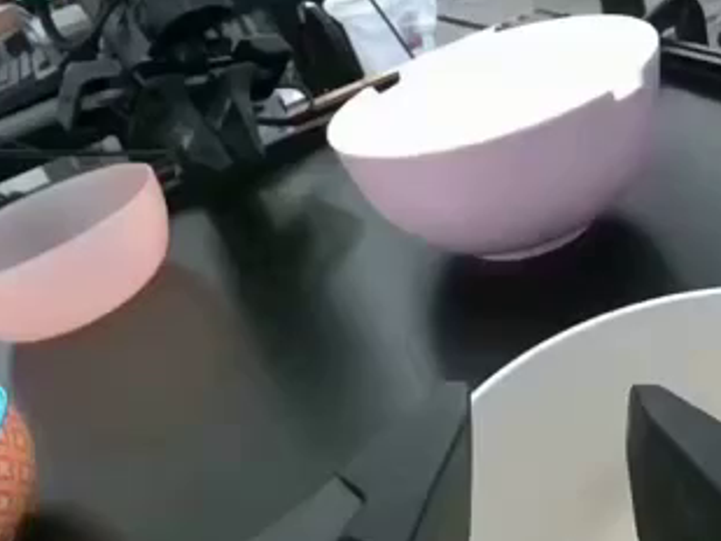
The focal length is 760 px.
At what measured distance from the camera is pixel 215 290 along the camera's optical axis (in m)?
0.535

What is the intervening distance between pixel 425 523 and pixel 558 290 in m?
0.323

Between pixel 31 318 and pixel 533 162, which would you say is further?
pixel 31 318

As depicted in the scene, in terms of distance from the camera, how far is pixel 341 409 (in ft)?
1.184

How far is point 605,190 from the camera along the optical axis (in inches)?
14.02

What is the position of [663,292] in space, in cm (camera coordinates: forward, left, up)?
(34.6, -14.5, -1.0)

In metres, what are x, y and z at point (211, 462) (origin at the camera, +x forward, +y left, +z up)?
(0.368, 0.069, -0.091)

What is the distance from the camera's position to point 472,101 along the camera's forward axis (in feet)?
1.577

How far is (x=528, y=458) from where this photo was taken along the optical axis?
230 millimetres

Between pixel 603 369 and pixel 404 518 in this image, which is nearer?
pixel 404 518

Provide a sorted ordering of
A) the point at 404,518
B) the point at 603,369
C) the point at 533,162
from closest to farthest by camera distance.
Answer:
the point at 404,518 → the point at 603,369 → the point at 533,162

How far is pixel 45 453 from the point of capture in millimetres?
440

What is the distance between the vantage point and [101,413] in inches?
17.73

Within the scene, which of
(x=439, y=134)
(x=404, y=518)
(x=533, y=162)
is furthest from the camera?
(x=439, y=134)

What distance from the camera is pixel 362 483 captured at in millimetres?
74

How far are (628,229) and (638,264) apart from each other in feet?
0.126

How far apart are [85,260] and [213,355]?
132 mm

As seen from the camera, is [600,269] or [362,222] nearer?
[600,269]

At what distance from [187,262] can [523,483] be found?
41.8 cm

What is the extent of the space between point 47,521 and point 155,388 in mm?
93

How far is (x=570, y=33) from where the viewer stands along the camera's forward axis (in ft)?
1.472

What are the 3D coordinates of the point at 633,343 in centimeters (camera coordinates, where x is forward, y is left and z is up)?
(23.9, -9.0, -2.4)

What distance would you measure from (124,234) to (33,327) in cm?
8.7
